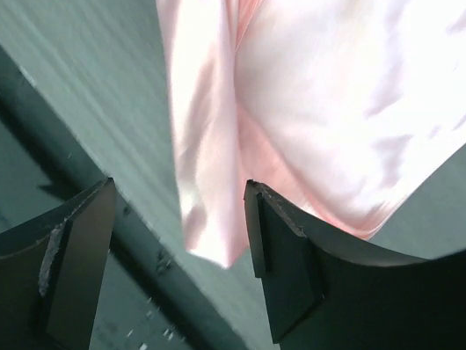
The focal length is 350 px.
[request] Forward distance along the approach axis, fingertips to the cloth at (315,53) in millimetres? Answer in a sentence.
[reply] The remaining forward travel before the fingers are even with the cloth at (315,53) is 108 mm.
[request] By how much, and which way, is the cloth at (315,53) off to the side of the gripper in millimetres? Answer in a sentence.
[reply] I need to move sideways to line up with the cloth at (315,53), and the move is 85 mm to the right.
